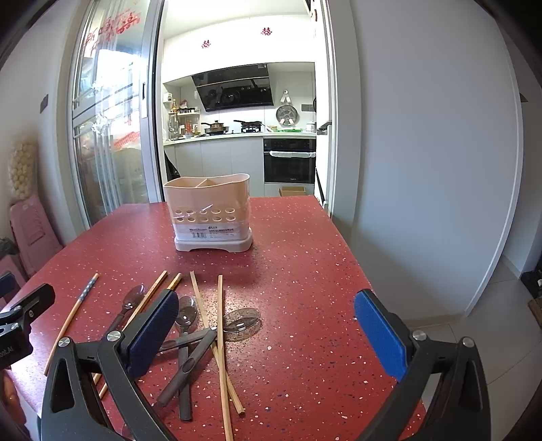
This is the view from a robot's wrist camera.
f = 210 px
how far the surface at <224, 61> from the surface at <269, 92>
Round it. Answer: Estimated: 67 centimeters.
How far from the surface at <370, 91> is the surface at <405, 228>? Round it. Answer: Roughly 41 centimeters.
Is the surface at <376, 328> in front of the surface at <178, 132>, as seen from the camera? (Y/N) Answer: Y
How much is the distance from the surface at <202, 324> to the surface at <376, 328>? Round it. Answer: Approximately 21 centimeters.
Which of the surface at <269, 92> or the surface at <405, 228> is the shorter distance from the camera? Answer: The surface at <405, 228> sits closer.
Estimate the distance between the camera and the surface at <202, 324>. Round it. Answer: The camera is 23 centimeters from the surface at <202, 324>.
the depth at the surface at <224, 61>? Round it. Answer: About 165 centimeters.
